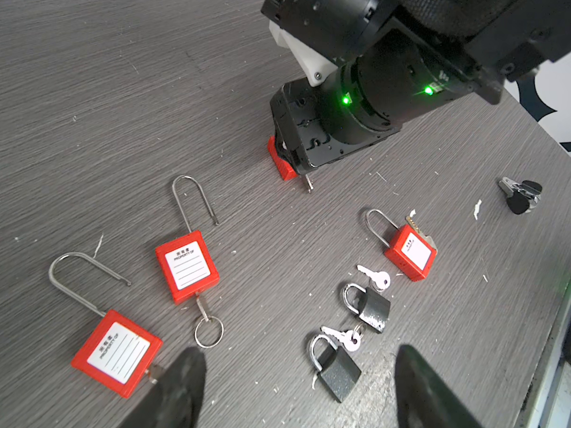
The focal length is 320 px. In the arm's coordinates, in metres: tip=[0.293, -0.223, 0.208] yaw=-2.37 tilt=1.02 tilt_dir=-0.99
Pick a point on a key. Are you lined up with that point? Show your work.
Key: at (380, 278)
Where the gripper would land if it went straight down: (218, 376)
Error right in the image ≈ 0.161 m
Error up in the image ≈ 0.085 m
Image right, in the arm's axes = (cos(yaw), sin(yaw)) = (cos(-2.37), sin(-2.37)) = (-0.717, -0.697)
Image up, in the arm's axes = (-sin(yaw), cos(yaw)) = (0.697, -0.717)
Move = error right × image right + error up × image up = 0.161 × (-0.717, -0.697) + 0.085 × (0.697, -0.717) = (-0.056, -0.173) m
New position = tip + move = (0.293, -0.223) + (-0.056, -0.173) = (0.237, -0.396) m
Length of the move = √((-0.056)² + (-0.173)²) = 0.182 m
Lined up (within 0.02 m)? 0.182 ≥ 0.02, so no
